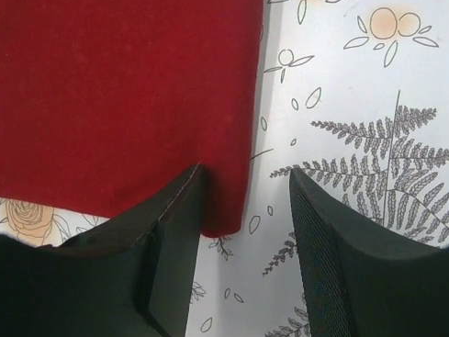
1. from the fingertips, is the red cloth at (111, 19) under 4 cm away
No
